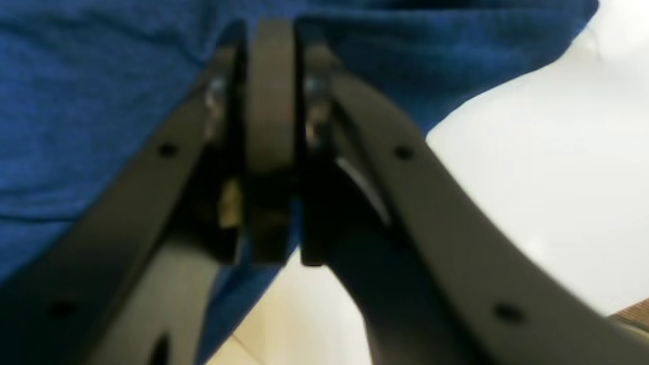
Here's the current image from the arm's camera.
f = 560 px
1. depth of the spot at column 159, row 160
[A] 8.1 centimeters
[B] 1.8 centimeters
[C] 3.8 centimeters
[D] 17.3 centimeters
A
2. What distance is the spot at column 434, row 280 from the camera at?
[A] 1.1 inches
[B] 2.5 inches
B
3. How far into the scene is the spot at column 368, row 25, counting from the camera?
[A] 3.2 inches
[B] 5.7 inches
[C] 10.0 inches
B
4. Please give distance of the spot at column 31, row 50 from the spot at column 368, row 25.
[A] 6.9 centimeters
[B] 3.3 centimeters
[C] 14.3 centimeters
C
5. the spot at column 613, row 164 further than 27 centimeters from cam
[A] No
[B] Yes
A
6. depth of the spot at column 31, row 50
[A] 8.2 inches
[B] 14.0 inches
A
